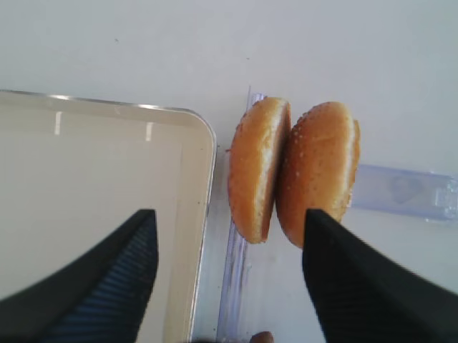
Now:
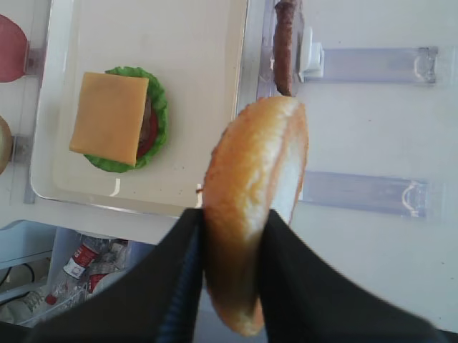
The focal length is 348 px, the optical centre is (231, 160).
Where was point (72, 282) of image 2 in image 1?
out of view
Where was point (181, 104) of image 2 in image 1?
out of view
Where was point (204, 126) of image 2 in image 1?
out of view
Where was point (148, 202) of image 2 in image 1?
out of view
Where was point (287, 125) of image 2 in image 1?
moved
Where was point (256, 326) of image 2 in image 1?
moved
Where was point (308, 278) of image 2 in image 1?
on the gripper
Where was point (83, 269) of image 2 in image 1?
out of view
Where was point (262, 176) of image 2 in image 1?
moved
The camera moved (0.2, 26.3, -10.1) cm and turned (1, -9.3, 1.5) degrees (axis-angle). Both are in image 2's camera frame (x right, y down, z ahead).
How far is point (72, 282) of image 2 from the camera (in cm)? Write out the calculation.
Match in image 1: out of view, so can't triangulate
Depth by eye ≈ 115.0 cm
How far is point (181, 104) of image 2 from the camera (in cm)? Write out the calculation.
Match in image 1: out of view, so can't triangulate
Depth by eye ≈ 40.1 cm
